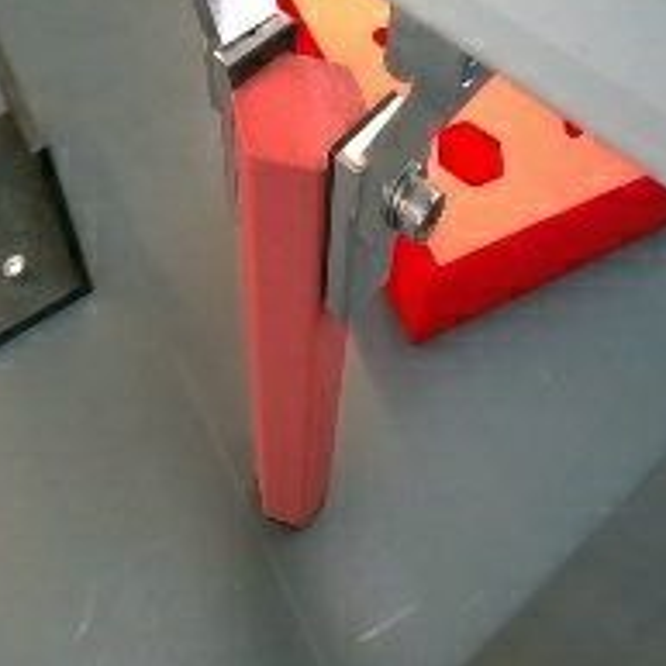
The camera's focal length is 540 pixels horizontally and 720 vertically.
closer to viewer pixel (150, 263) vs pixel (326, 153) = pixel (326, 153)
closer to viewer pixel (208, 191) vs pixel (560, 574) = pixel (560, 574)
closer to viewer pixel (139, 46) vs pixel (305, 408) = pixel (305, 408)
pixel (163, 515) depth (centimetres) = 23.2
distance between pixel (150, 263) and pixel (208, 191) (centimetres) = 5.1
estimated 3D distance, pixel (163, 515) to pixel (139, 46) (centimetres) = 25.7
